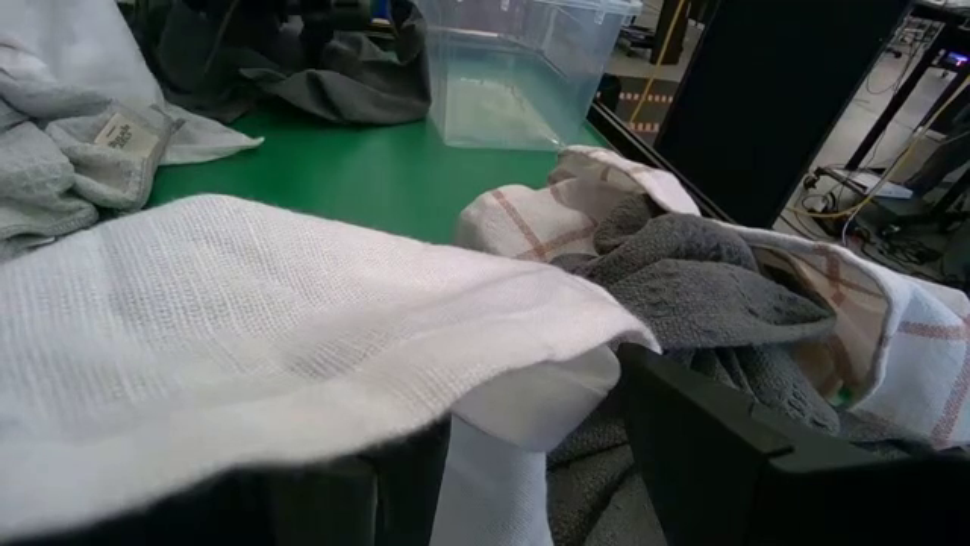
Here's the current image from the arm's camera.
Input: Give me the in-plane correction for aiming the gripper at the grey towel near (71, 173). (Unit: centimetres)
Output: Left by 27.5 cm; up by 0.8 cm
Input: How far ahead, along the approach direction, is the grey towel near (71, 173) from the gripper fingers, in centimetres?
Output: ~21.4 cm
